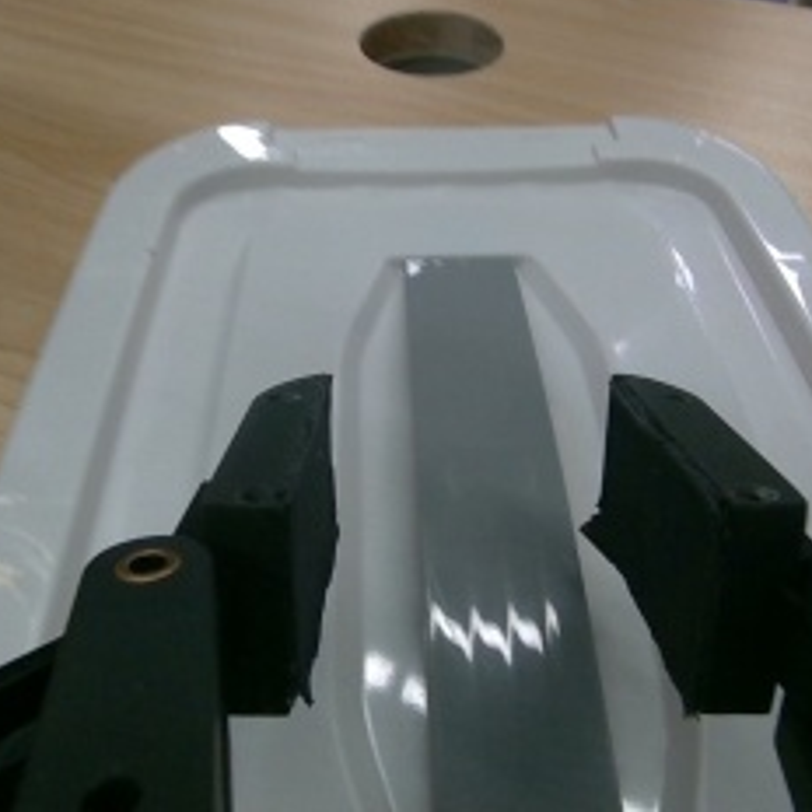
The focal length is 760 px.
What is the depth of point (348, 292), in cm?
17.9
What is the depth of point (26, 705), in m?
0.065
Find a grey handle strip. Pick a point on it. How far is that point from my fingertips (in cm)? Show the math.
Where the fingertips would meet: at (466, 449), depth ≈ 11.2 cm
Grey handle strip: at (519, 733), depth ≈ 10.7 cm
Ahead = object depth − fingertip depth = 10.7 − 11.2 = -0.5 cm
Right of the fingertips ≈ 0.7 cm
Down from the fingertips ≈ 4.0 cm
Total distance = √(ahead² + right² + down²) = √((-0.5)² + 0.7² + 4.0²) = 4.1 cm
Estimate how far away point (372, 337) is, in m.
0.170
